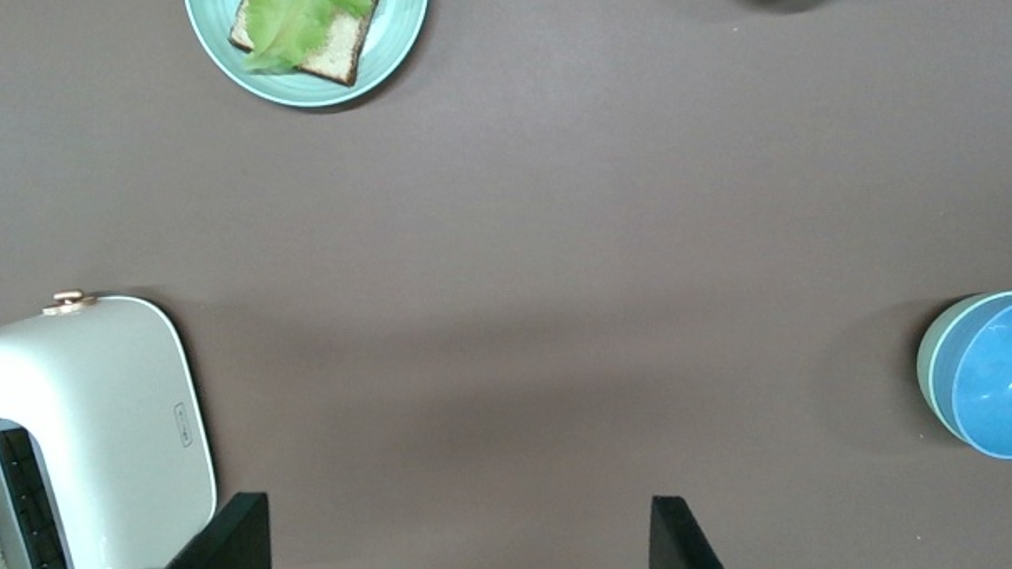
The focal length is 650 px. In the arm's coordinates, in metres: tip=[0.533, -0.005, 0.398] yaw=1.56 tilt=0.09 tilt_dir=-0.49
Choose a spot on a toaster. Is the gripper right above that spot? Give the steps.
Toaster: at (85, 434)
Spot straight below the gripper: (511, 260)
Offset right in the picture ~ -0.285 m
Offset up in the picture ~ -0.091 m
Picture right, in the arm's axes = (cos(yaw), sin(yaw)) = (cos(1.56), sin(1.56)) = (0.011, 1.000)
Picture up, in the arm's axes = (-sin(yaw), cos(yaw)) = (-1.000, 0.011)
Move = offset right * picture right + offset up * picture up = -0.285 * (0.011, 1.000) + (-0.091) * (-1.000, 0.011) = (0.088, -0.286) m
Target = tip + move = (0.533, -0.005) + (0.088, -0.286) = (0.621, -0.291) m
Length of the move = sqrt(0.088**2 + (-0.286)**2) = 0.299 m
Lined up (within 0.02 m)? 0.299 >= 0.02, so no
